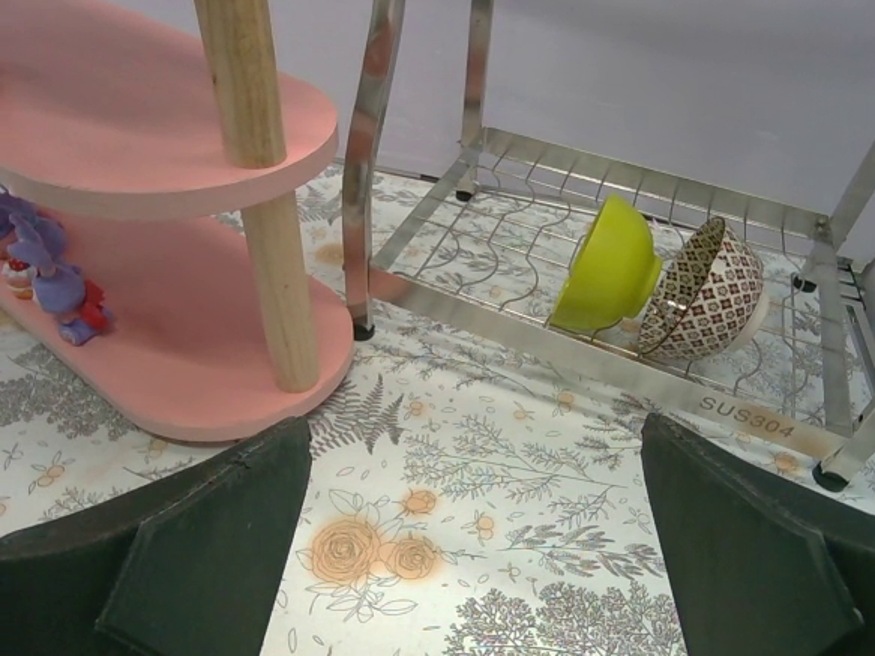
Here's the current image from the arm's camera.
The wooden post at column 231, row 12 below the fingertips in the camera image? no
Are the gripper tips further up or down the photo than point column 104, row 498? up
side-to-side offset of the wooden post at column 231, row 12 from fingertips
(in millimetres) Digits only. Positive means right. -103
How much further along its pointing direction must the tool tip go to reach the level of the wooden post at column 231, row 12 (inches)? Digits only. 7.2
